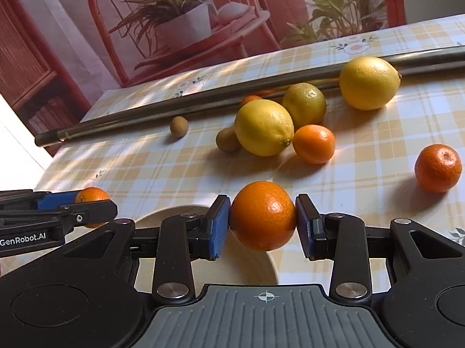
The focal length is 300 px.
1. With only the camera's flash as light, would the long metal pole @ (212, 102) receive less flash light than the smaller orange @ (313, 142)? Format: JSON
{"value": "yes"}
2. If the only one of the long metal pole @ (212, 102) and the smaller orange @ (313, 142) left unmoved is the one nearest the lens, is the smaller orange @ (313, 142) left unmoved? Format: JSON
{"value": "yes"}
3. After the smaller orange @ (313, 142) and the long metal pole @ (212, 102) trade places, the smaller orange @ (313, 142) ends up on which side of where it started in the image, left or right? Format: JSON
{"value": "left"}
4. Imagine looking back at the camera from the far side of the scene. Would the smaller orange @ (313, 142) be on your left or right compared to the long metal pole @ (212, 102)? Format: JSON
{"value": "left"}
